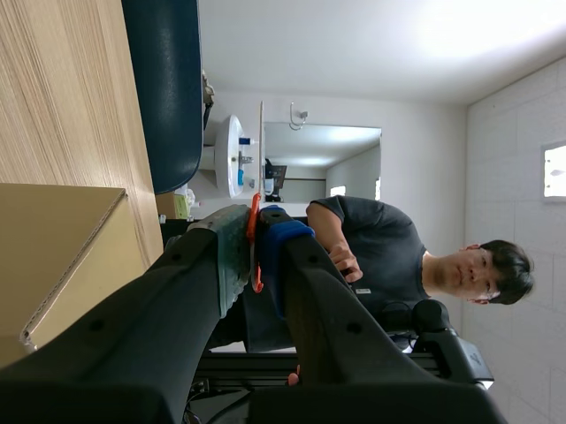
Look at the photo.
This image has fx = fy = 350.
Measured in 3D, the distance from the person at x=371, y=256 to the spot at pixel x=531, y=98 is 1.88 metres.
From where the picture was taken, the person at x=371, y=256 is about 1.10 metres away.
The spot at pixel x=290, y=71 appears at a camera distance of 2.40 metres.
